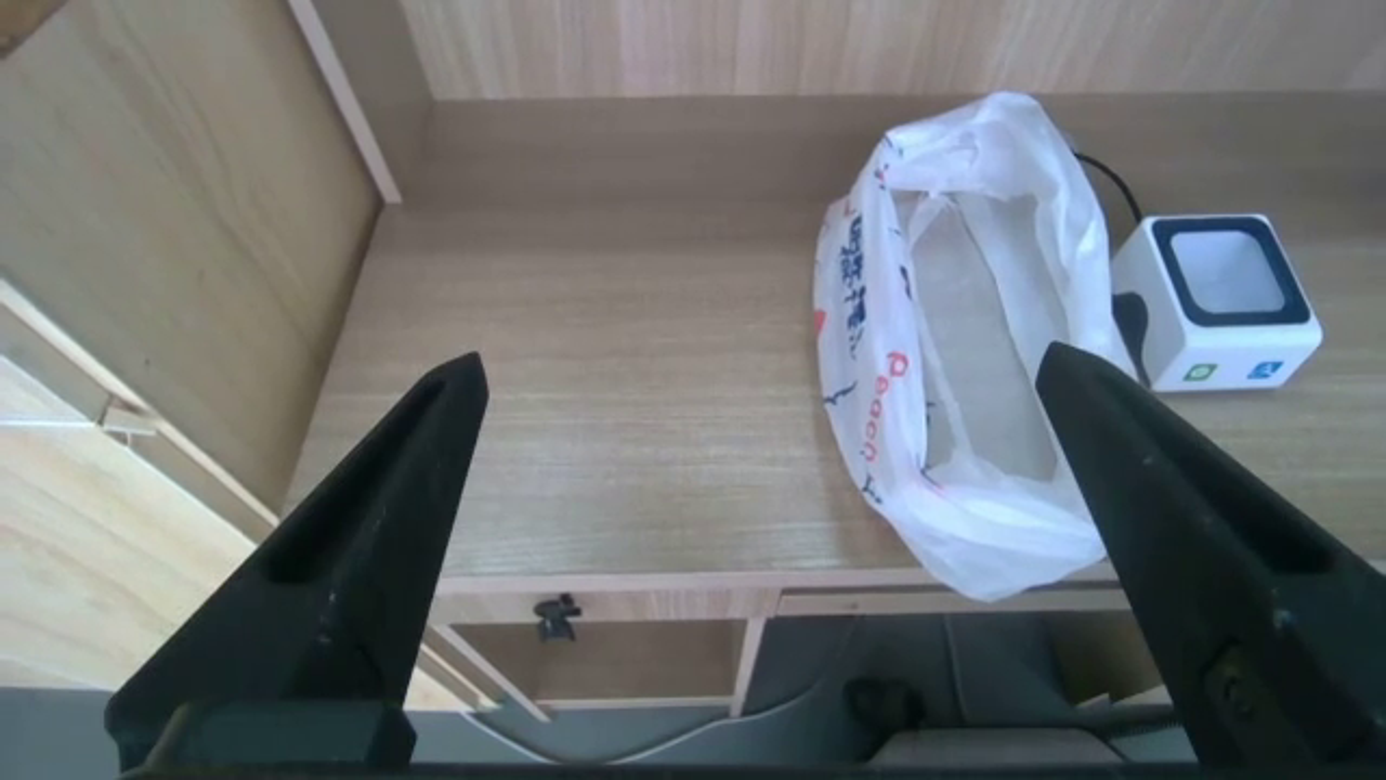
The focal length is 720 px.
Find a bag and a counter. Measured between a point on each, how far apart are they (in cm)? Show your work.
Bag: pixel (854, 326), depth ≈ 45.1 cm
Counter: pixel (607, 371), depth ≈ 51.2 cm
Difference in the image plane ≈ 16.5 cm
Depth difference = 51.2 - 45.1 = 6.1 cm
Total distance = √(difference in the image plane² + depth difference²) = √(16.5² + 6.1²) = 17.6 cm
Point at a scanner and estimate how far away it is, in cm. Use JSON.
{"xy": [1213, 293], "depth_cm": 48.1}
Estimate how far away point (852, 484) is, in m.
0.463
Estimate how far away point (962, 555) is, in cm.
38.8
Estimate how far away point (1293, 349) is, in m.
0.474
